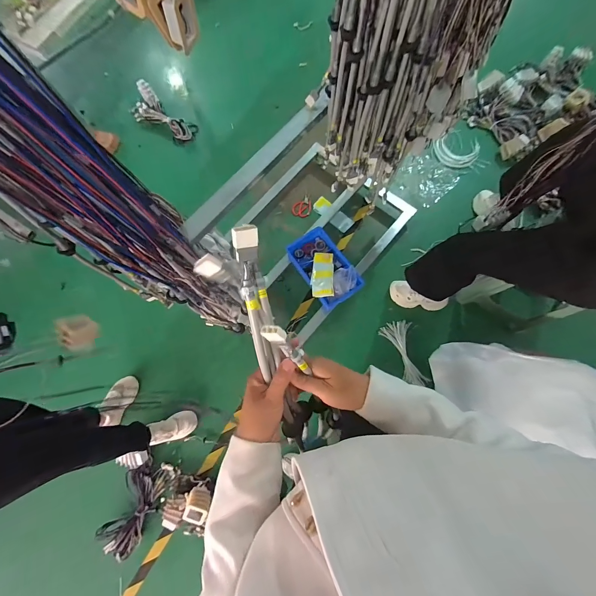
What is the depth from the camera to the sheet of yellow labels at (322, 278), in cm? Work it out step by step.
Edge pixels: (322, 252), (322, 298)
Real size across the view ≈ 20.4 cm
Apparent size = 298 - 252 = 46 px
Focal length ≈ 290 px
Distance = focal length · real size / apparent size = 290 · 20.4 / 46 = 128.6 cm
